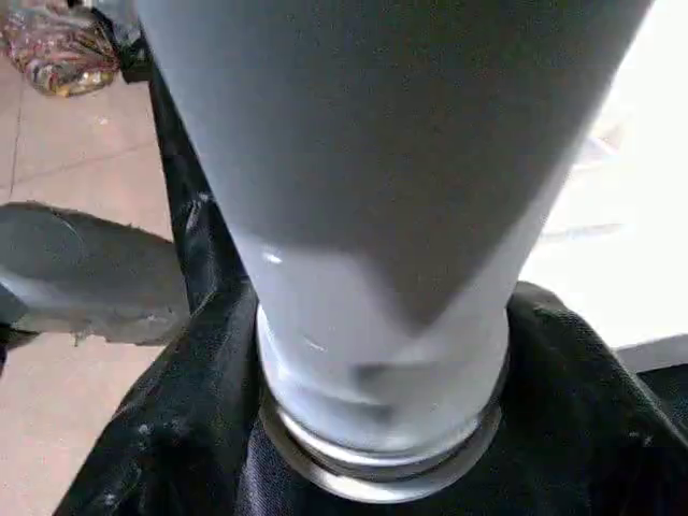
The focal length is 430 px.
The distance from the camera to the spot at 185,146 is 18 cm.
